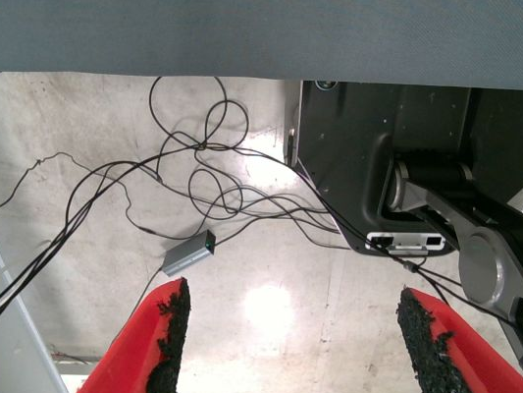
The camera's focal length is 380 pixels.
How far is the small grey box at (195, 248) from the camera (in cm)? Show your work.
True size: about 22.6 cm
Edge pixels: (161, 268), (215, 238)
Size in pixels = sqrt((215 - 161)^2 + (268 - 238)^2) = 62 px
Depth = focal length * true size / size in pixels = 380 * 22.6 / 62 = 138.5 cm
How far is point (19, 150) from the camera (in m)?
1.21
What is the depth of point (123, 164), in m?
1.24
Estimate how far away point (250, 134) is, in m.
1.18
